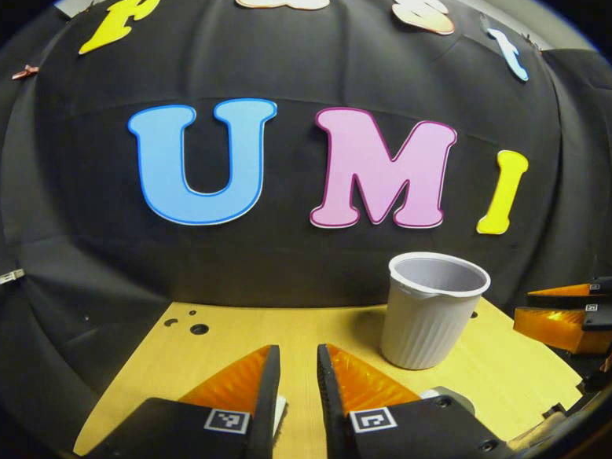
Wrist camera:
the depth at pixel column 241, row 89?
Measured from the camera, pixel column 241, row 89 is 27.8 cm away.
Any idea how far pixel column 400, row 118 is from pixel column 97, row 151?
The estimated distance from pixel column 97, row 151 to pixel column 400, row 118 is 46.0 cm.
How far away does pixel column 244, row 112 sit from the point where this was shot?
In this image, the depth of pixel column 244, row 112 is roughly 28.6 cm.
